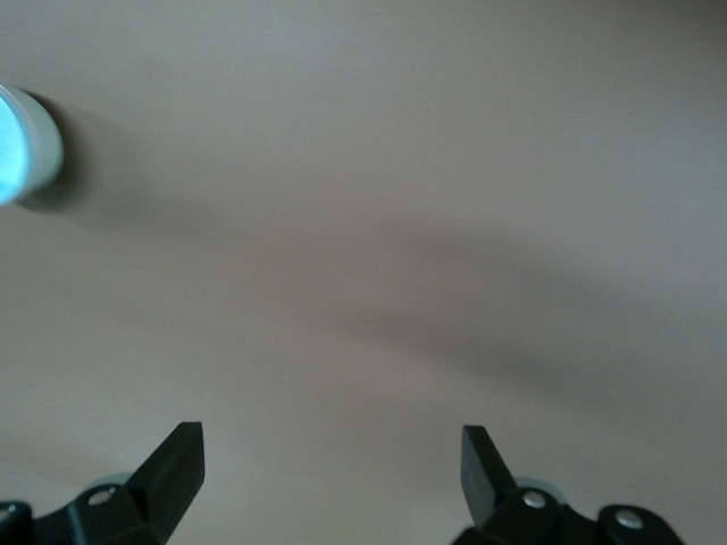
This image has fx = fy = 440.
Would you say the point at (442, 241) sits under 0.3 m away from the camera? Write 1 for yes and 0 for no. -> 0
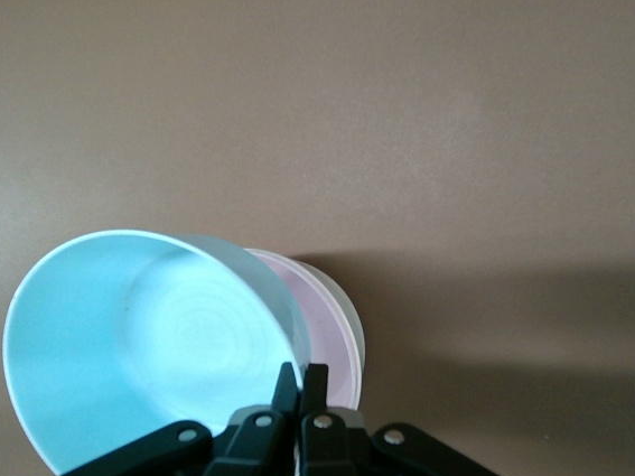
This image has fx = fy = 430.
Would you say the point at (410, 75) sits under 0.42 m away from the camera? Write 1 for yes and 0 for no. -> 1
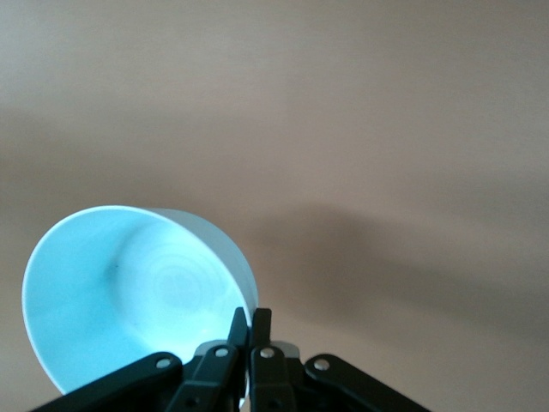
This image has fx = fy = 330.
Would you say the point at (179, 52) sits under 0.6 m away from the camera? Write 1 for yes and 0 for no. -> 1
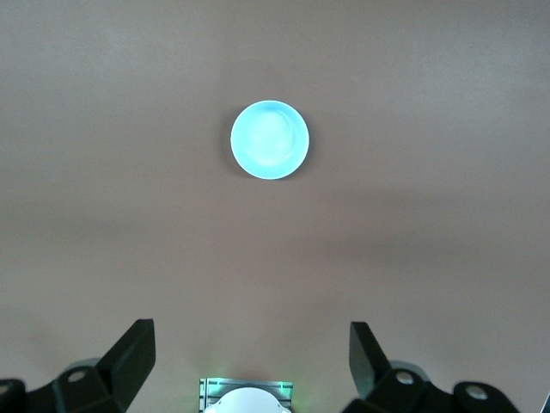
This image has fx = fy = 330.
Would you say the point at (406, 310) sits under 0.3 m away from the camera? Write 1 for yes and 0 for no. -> 0
